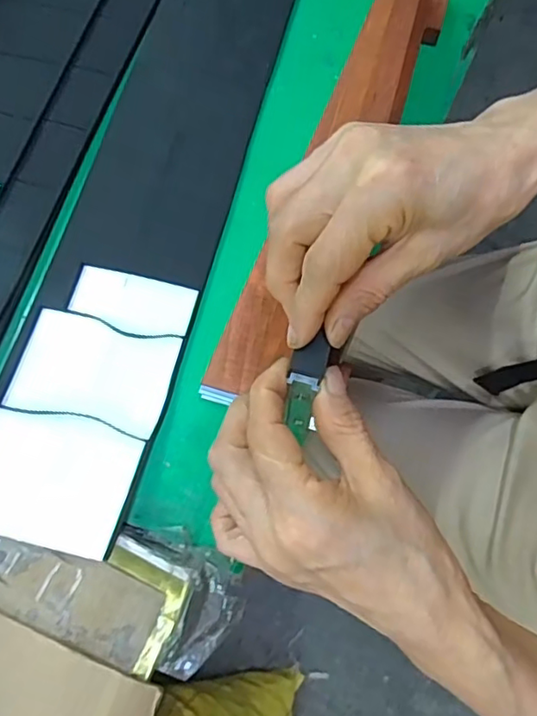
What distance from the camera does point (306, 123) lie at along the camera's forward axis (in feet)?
1.31

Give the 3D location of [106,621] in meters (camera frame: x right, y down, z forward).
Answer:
(-0.083, 0.133, 0.307)

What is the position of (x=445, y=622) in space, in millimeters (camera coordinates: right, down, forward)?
(65, 96, 219)

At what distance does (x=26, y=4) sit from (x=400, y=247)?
365 millimetres

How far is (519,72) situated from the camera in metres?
1.25

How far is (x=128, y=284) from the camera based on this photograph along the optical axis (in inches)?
14.06

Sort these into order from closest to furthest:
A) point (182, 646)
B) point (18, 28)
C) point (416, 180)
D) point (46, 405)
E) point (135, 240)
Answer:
point (416, 180), point (182, 646), point (46, 405), point (135, 240), point (18, 28)

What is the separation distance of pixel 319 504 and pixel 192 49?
1.130ft

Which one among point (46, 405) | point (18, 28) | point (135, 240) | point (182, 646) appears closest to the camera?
point (182, 646)

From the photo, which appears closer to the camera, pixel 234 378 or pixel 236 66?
pixel 234 378

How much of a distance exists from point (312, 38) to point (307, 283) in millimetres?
290

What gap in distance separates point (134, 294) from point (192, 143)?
0.11m

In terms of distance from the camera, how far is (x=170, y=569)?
0.988 ft

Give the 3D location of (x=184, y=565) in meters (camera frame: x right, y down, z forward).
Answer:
(-0.042, 0.104, 0.301)

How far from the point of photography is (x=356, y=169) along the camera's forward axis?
0.702 ft

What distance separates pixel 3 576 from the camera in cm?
31.3

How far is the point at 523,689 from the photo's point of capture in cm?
22.1

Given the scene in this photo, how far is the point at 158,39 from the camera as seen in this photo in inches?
16.13

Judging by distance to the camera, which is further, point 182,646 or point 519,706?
point 182,646

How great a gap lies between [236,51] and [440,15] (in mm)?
153

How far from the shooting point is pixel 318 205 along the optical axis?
0.22 m

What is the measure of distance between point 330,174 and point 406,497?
12.8 centimetres
